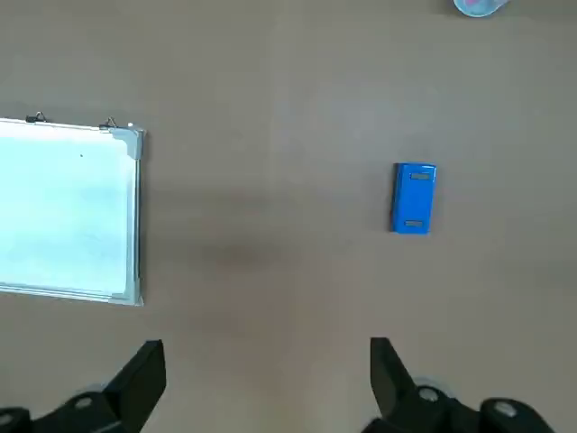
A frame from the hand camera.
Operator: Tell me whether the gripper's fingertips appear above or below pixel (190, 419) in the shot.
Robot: The gripper's fingertips appear above pixel (190, 419) in the shot.
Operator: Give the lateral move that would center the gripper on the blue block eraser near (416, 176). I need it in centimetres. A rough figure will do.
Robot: 20 cm to the right or so.
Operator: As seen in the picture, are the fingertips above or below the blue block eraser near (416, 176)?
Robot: The fingertips appear below the blue block eraser near (416, 176) in the picture.
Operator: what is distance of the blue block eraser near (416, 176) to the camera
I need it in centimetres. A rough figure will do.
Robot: About 52 cm.
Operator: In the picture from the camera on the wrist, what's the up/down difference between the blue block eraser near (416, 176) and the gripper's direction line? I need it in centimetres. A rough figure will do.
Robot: Moving 7 cm up aligns it.
